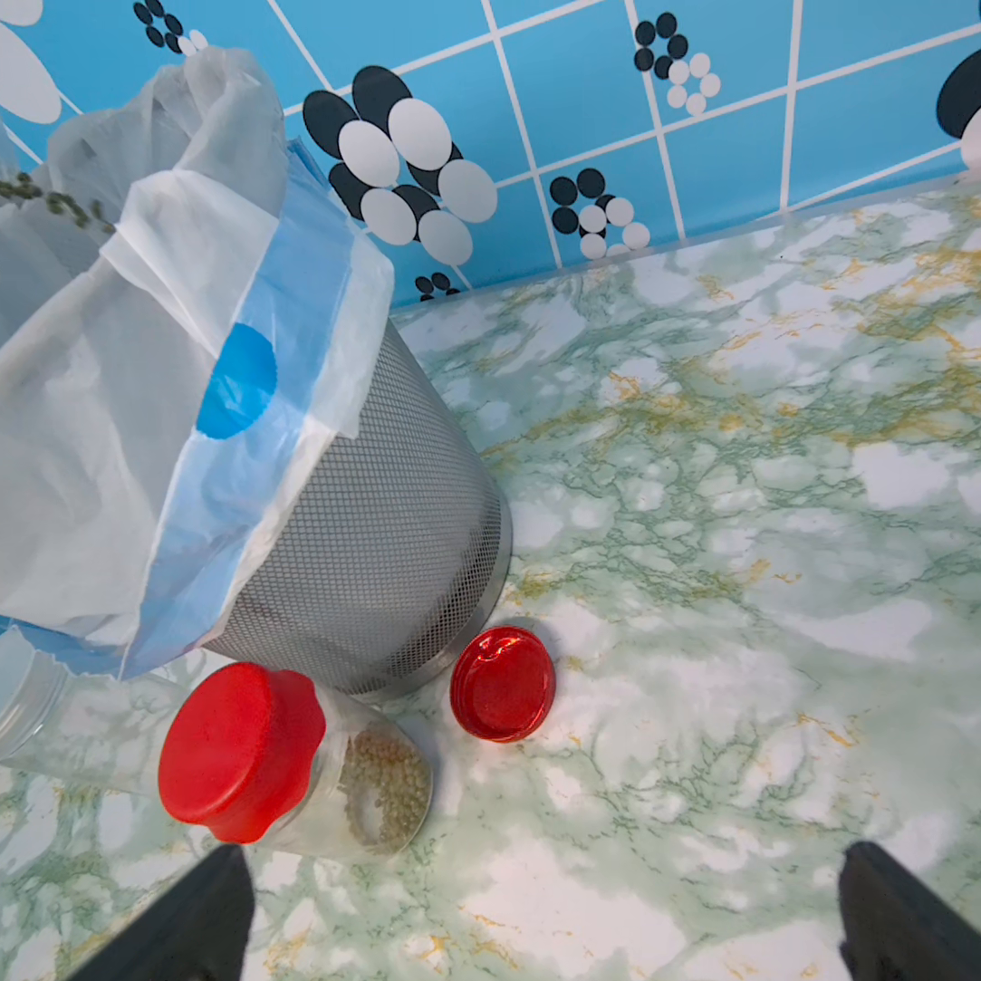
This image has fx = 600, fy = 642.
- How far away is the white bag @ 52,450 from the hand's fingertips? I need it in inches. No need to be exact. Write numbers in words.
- eight inches
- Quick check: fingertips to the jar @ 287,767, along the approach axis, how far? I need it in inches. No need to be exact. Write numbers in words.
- five inches
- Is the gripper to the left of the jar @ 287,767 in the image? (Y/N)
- N
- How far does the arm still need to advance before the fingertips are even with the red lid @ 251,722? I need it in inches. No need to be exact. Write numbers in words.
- five inches
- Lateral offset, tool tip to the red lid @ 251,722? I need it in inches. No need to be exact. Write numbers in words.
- left five inches
